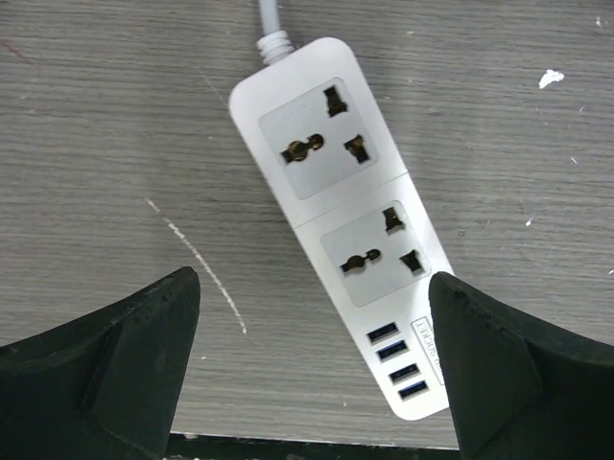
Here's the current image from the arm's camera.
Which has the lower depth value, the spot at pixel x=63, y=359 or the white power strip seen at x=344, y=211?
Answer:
For the spot at pixel x=63, y=359 versus the white power strip seen at x=344, y=211, closer to the camera is the spot at pixel x=63, y=359.
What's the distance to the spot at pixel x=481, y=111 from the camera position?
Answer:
Along the camera's viewing axis, the spot at pixel x=481, y=111 is 17.5 cm out.
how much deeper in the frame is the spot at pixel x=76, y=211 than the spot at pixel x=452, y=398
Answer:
Along the optical axis, the spot at pixel x=76, y=211 is offset behind the spot at pixel x=452, y=398 by 7.0 cm.
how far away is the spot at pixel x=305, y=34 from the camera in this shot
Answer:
The distance from the camera to the spot at pixel x=305, y=34 is 17.0 cm.
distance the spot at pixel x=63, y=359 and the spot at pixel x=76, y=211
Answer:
The segment joining the spot at pixel x=63, y=359 and the spot at pixel x=76, y=211 has a length of 13.7 cm.
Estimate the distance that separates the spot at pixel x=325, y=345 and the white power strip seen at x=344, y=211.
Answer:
The estimated distance from the white power strip seen at x=344, y=211 to the spot at pixel x=325, y=345 is 8.0 cm.
